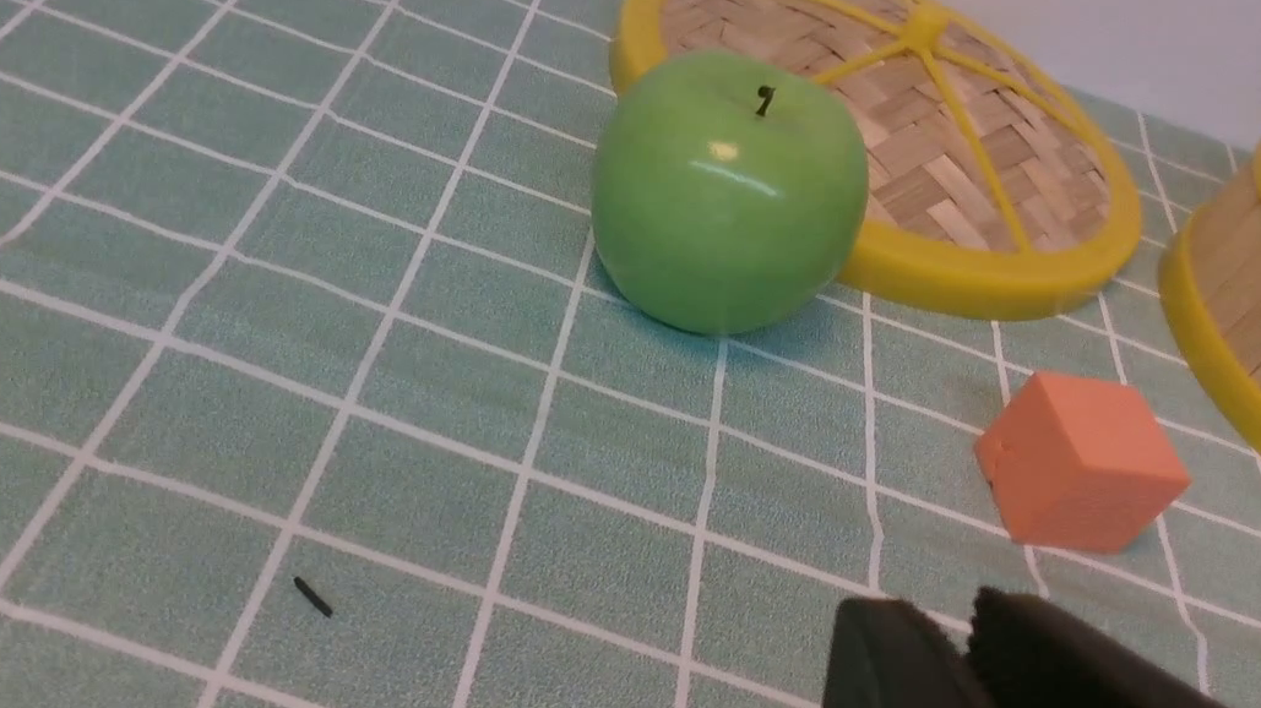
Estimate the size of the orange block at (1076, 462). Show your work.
Actual span ≈ 5.2 cm
Endpoints: (1008, 529), (1143, 399)
Span in the image = sqrt((1143 - 1008)^2 + (529 - 399)^2) = 187 px
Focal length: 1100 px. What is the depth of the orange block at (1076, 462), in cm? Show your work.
Depth = focal length * actual span / span in the image = 1100 * 5.2 / 187 = 30.6 cm
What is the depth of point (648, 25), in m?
0.416
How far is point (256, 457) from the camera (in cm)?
25.8
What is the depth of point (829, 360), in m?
0.343
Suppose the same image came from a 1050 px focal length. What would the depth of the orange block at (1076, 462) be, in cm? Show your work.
Depth = focal length * actual span / span in the image = 1050 * 5.2 / 187 = 29.2 cm
